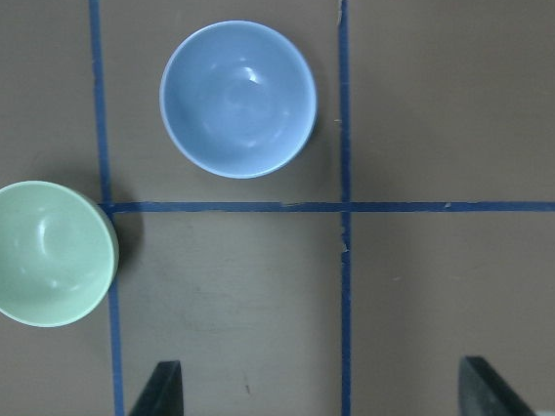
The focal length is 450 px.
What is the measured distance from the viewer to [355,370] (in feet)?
1.56

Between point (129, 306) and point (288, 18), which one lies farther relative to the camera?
point (129, 306)

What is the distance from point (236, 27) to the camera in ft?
1.28

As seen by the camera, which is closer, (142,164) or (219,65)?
(219,65)

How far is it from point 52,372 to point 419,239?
1.354ft

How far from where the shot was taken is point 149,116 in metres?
0.45

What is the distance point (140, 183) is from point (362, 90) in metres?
0.24

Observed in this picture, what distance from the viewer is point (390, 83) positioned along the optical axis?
1.450ft

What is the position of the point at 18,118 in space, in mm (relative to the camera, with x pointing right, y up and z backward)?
(-261, 90, -458)

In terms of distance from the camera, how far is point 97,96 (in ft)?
1.49

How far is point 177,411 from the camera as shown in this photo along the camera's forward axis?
140 millimetres

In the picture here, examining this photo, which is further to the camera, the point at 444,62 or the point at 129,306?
the point at 129,306

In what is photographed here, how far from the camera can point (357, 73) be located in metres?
0.44

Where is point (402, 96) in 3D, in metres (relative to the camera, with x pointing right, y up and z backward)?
(0.122, 0.110, -0.443)

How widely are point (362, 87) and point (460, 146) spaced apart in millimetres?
114

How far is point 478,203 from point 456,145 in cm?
6.3

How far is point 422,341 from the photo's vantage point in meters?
0.47

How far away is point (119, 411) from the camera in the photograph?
1.605 ft

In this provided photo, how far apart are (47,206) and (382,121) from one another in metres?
0.34

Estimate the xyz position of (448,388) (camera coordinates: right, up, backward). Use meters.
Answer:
(0.180, -0.189, -0.474)

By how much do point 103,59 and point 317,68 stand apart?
0.21 meters
